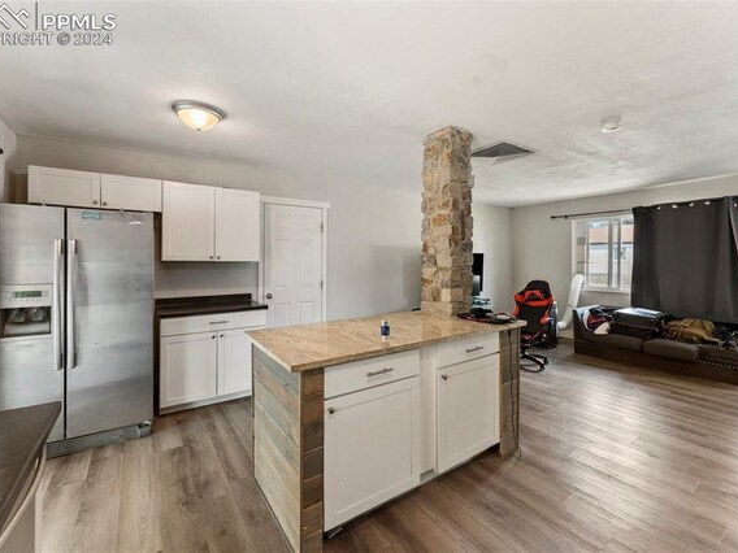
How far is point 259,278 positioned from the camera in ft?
12.7

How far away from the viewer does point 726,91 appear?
216 centimetres

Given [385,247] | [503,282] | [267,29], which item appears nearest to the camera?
[267,29]

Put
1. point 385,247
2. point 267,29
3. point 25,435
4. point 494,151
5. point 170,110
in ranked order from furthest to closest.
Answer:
1. point 385,247
2. point 494,151
3. point 170,110
4. point 267,29
5. point 25,435

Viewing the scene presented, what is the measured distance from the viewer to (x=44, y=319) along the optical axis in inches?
94.6

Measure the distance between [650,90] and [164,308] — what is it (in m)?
4.20

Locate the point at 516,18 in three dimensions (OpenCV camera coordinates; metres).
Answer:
(0.66, -1.16, 1.52)

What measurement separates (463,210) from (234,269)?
252cm

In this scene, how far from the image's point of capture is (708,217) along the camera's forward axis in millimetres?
4313

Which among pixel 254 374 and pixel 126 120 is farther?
pixel 126 120

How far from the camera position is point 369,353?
167 centimetres

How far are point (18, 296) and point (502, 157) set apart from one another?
4.16 metres

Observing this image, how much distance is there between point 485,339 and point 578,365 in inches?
121

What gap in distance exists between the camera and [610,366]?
4446 millimetres

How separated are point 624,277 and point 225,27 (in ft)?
19.9

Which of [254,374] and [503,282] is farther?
[503,282]

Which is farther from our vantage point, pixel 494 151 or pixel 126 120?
pixel 494 151

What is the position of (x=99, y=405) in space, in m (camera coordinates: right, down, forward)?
(-2.02, 0.97, 2.54)

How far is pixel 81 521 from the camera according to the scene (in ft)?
5.92

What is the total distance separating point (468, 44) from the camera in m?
1.70

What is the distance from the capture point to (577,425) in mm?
2860

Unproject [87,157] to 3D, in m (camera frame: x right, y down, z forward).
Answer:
(-2.56, -1.08, 3.09)

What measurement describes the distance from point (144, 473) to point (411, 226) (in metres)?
4.27
